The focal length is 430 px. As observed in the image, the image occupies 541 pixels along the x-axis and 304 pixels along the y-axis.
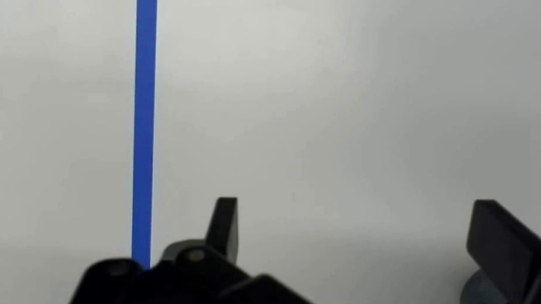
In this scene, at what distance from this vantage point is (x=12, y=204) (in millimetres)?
529

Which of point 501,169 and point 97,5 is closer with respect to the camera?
point 501,169

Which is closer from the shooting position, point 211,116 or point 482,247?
point 482,247

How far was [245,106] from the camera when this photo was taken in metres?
0.460

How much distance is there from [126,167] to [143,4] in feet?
0.592

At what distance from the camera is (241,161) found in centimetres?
46.6

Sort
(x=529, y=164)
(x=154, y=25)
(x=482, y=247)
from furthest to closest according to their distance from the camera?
(x=154, y=25) > (x=529, y=164) > (x=482, y=247)

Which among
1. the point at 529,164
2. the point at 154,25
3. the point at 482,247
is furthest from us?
the point at 154,25

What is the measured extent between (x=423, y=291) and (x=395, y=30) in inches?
10.44

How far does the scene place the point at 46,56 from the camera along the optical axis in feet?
1.638

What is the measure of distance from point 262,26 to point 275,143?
0.121 meters

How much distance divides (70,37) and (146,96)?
4.40 inches

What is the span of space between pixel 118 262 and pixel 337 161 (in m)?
0.356

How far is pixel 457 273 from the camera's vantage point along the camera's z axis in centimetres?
43.4

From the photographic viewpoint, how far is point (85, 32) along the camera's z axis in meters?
0.487

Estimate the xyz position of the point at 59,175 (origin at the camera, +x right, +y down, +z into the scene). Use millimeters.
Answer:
(-250, 28, 512)

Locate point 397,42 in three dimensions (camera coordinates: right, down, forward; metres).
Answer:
(0.123, -0.106, 0.424)

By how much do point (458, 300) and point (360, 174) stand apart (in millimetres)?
163

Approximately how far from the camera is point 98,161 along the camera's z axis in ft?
1.640

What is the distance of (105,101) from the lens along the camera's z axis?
0.491 metres

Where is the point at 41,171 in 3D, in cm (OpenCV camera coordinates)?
(-27.3, 2.4, 51.6)

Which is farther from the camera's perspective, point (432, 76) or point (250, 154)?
point (250, 154)

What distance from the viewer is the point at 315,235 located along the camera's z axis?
458 millimetres
